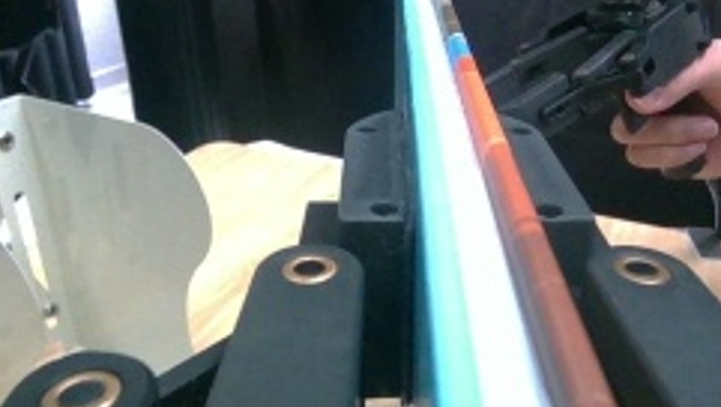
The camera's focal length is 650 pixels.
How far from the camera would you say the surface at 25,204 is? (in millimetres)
The camera is 368 mm from the surface at 25,204.
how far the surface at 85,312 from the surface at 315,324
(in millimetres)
About 381 mm, straight-line.
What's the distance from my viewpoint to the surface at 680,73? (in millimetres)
Roughly 325 mm from the viewpoint.
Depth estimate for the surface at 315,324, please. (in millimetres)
About 67 mm from the camera.
